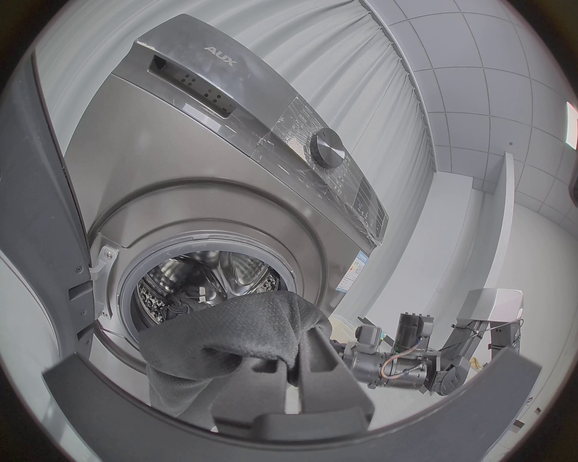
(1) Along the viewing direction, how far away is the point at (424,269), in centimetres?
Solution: 174.3 centimetres.
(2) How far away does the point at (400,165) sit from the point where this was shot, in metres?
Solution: 1.293 metres.
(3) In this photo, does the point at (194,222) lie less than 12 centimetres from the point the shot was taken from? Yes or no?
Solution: No.
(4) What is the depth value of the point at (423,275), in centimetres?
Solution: 173.2 centimetres.
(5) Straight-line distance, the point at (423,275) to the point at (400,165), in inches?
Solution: 61.7 inches.
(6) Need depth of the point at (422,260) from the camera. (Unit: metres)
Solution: 1.805 metres.
